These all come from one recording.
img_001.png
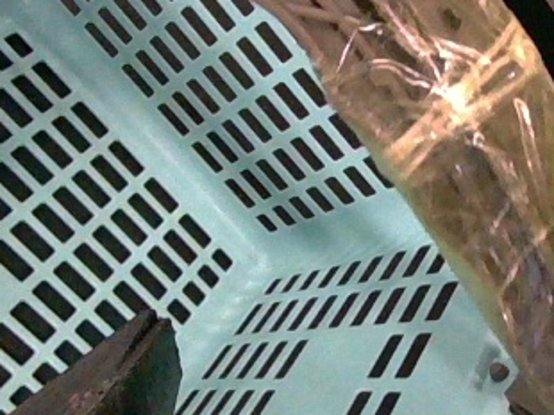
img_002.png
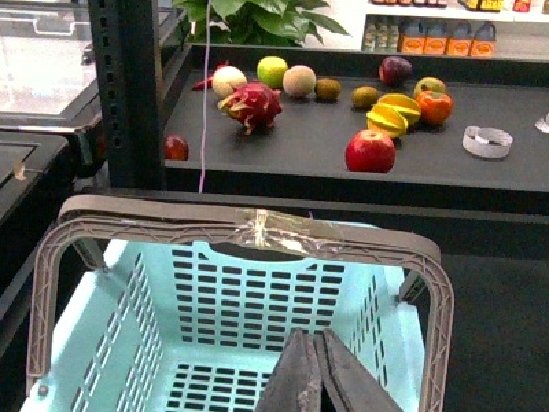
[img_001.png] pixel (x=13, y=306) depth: 354 mm.
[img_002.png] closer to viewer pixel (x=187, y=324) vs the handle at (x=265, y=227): The handle at (x=265, y=227).
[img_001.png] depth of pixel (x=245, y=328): 396 mm.
